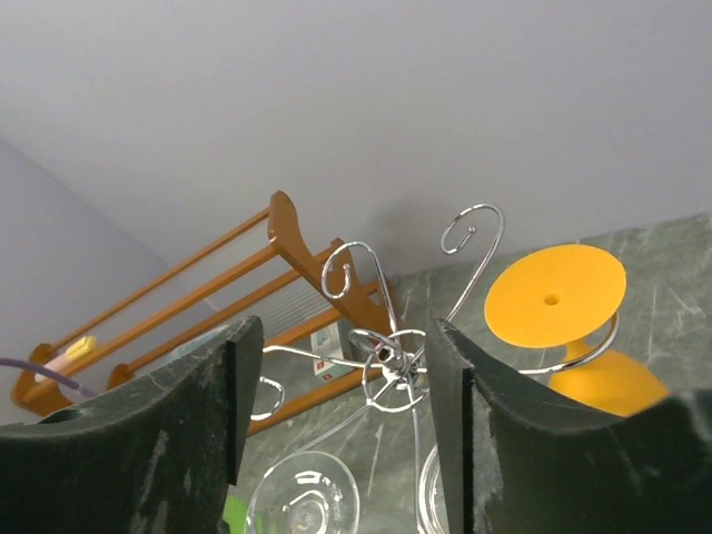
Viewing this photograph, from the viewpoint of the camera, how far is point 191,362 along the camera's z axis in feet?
0.345

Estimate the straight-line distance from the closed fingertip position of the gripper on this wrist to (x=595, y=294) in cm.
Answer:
15.9

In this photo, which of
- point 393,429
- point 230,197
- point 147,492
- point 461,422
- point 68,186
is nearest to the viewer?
point 147,492

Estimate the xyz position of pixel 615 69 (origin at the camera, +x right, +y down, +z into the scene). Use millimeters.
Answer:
(276, -210, 504)

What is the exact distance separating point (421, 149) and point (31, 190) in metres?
0.697

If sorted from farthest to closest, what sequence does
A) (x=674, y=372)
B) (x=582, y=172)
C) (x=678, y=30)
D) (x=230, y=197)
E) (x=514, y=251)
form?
1. (x=230, y=197)
2. (x=514, y=251)
3. (x=582, y=172)
4. (x=674, y=372)
5. (x=678, y=30)

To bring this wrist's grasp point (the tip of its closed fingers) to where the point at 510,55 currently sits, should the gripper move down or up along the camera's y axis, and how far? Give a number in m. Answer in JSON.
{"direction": "up", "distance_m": 0.250}

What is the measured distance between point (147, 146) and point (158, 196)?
0.120 m

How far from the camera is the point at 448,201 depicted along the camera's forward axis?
2.331 ft

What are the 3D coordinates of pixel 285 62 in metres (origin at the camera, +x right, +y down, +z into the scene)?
(-0.088, -0.256, 0.604)

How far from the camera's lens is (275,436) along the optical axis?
78.4cm

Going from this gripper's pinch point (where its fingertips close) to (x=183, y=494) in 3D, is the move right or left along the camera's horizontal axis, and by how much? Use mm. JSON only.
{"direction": "left", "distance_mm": 29}

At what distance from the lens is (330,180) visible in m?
0.741

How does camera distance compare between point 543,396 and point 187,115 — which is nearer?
point 543,396

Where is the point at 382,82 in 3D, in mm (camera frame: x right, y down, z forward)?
(32, -226, 590)

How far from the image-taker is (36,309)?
0.829m

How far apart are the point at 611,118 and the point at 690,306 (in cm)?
23.4

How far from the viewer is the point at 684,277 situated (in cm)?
56.8

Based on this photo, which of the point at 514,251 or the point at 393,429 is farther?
the point at 514,251

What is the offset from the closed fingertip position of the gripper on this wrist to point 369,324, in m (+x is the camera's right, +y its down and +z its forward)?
(0.023, 0.061, 0.514)

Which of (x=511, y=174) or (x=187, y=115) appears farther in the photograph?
(x=187, y=115)

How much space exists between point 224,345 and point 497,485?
0.241 feet

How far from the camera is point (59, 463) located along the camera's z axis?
0.177 feet

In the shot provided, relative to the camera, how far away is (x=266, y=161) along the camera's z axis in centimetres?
74.4

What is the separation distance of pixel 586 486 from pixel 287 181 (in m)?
0.743

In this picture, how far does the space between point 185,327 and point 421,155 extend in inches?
20.49

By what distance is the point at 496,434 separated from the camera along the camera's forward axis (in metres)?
0.079
